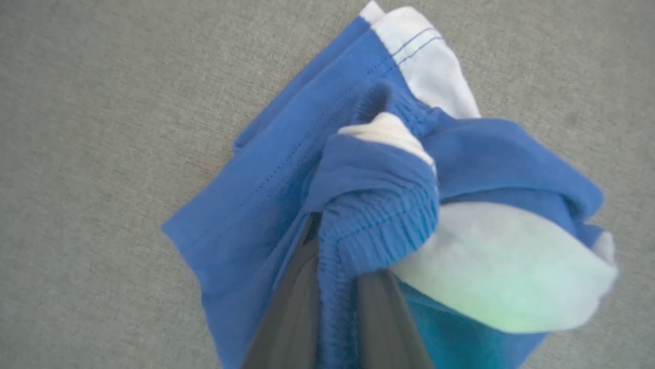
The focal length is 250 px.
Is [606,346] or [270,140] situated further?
[606,346]

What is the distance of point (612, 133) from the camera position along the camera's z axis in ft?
0.422

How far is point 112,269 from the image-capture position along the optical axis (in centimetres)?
11.4

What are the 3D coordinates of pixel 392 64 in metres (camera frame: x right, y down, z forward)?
(0.028, -0.052, 0.111)

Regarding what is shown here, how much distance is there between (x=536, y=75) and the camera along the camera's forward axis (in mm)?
126

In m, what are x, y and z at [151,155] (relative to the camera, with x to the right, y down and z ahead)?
(-0.080, -0.012, 0.112)

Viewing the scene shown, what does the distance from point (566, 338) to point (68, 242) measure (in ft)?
0.823

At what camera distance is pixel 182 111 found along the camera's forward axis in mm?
113

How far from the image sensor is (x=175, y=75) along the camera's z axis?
0.368ft

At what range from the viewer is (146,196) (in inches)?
4.44

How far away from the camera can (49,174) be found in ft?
0.362

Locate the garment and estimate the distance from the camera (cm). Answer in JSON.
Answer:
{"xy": [266, 205], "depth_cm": 11.2}

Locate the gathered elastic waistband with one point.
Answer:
(378, 214)

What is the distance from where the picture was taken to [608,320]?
0.128m

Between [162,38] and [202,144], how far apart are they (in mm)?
52

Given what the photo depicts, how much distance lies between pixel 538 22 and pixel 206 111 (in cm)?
17.2

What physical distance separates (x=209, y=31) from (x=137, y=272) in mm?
115
